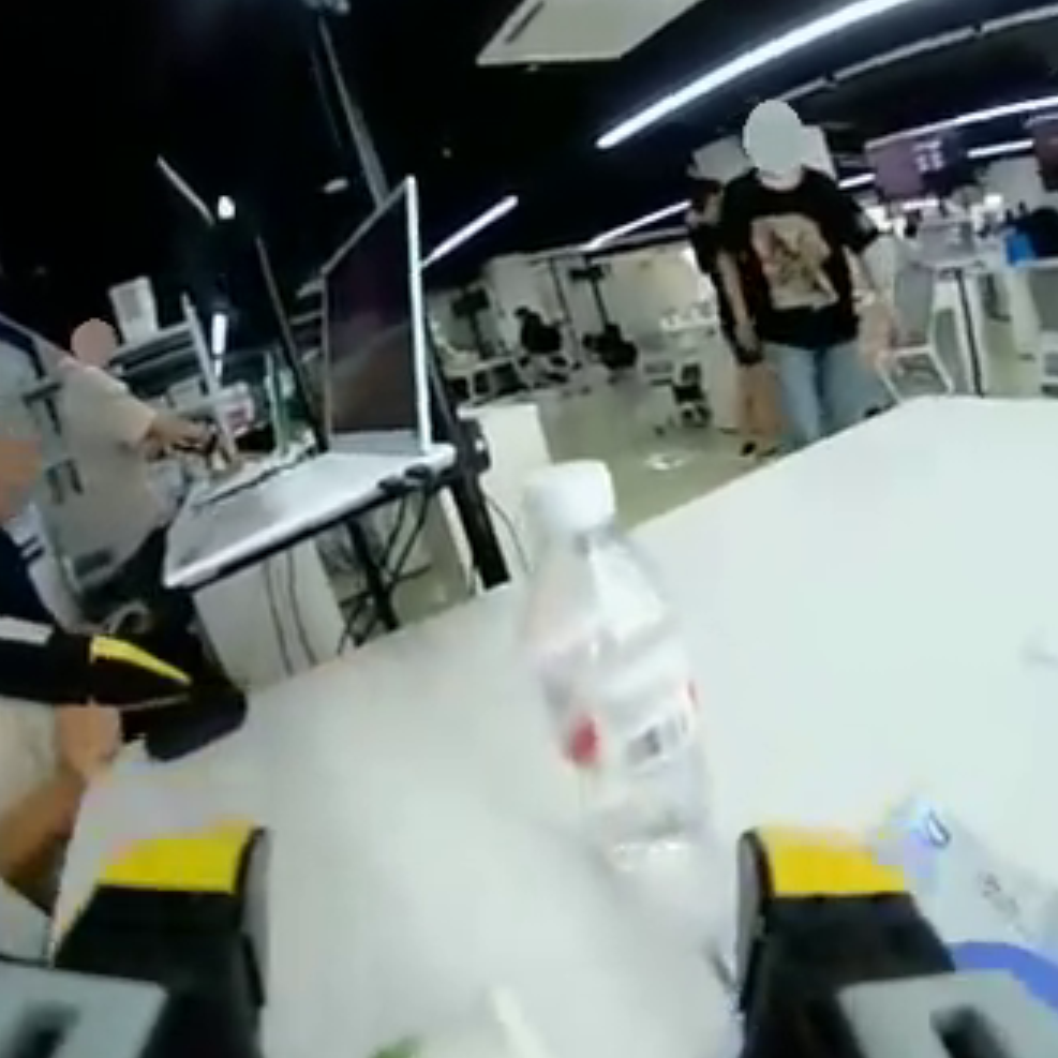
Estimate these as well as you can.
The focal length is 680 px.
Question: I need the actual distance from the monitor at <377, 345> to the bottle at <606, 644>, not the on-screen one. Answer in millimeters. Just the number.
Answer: 489

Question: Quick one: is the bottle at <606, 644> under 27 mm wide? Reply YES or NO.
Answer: NO.

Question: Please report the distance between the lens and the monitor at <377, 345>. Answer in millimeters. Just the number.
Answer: 636

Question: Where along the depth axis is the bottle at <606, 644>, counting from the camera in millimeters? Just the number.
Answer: 233

